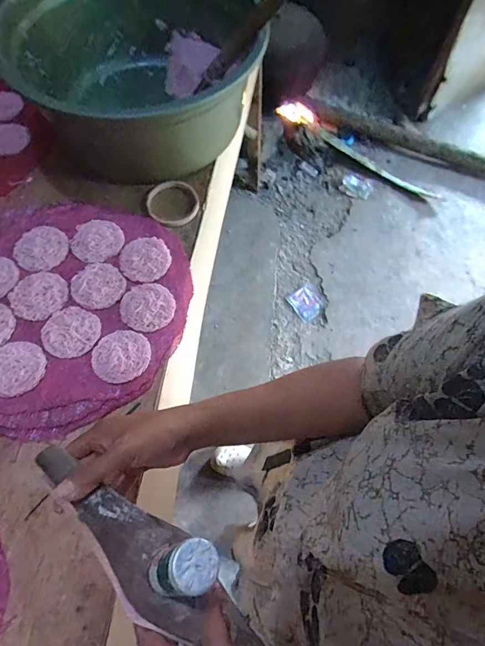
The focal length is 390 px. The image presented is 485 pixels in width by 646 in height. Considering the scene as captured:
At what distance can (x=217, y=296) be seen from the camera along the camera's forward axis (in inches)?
62.72

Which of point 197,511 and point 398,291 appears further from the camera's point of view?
point 398,291

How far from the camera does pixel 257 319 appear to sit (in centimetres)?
160.1

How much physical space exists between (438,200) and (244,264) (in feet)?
3.25

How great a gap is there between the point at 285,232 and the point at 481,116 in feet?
4.17

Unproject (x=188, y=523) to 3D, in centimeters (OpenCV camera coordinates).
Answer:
(-17.5, 65.0, 126.6)

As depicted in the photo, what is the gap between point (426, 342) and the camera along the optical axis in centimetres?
32.4

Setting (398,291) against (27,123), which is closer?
(27,123)

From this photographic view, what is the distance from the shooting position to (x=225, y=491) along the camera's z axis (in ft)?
4.33

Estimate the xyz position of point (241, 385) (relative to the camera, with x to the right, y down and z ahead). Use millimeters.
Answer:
(-5, 242, 1508)

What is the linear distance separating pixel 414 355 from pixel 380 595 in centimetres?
18.0

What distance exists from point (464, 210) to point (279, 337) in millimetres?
1094

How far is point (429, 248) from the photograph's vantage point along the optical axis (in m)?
1.79

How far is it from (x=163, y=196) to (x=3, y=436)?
0.42 m

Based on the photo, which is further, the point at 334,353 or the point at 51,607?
the point at 334,353

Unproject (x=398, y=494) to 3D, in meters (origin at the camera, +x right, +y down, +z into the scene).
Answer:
(0.112, 0.123, 0.279)

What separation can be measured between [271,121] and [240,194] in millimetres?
362

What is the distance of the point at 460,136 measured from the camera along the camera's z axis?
1954 mm

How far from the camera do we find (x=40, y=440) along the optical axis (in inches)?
19.40

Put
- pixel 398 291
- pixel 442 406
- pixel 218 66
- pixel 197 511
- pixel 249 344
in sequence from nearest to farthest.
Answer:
1. pixel 442 406
2. pixel 218 66
3. pixel 197 511
4. pixel 249 344
5. pixel 398 291

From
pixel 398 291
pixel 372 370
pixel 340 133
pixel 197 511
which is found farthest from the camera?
pixel 340 133

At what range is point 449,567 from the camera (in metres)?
0.23

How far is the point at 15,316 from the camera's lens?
0.56 m
